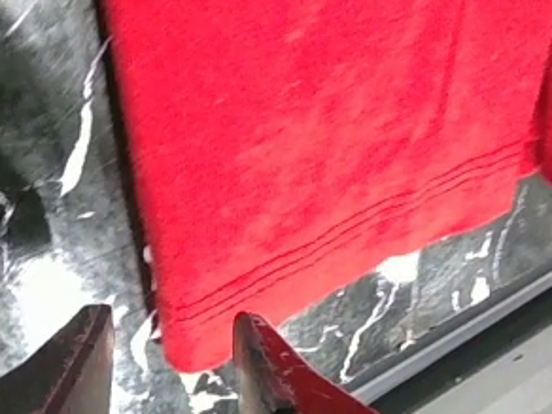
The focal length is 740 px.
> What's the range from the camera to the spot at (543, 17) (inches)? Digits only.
7.7
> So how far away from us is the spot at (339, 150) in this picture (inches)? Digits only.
7.0
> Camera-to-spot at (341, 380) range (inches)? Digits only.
9.8
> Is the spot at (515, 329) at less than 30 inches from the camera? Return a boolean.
True
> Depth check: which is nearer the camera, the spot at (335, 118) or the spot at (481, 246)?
spot at (335, 118)
